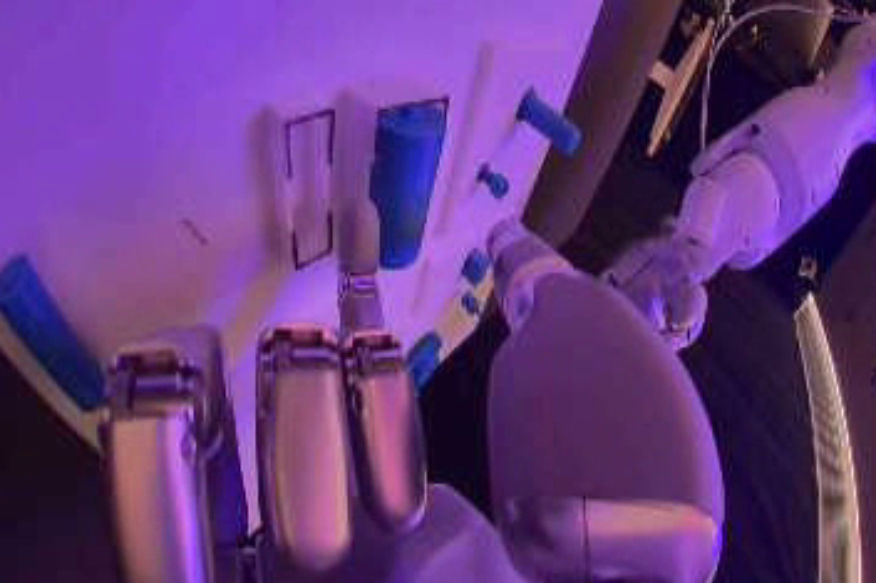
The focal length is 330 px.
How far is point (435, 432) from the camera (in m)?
0.44
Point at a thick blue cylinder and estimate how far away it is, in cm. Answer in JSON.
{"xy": [408, 142], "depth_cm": 12.0}
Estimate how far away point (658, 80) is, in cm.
113.1
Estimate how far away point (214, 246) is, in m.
0.11
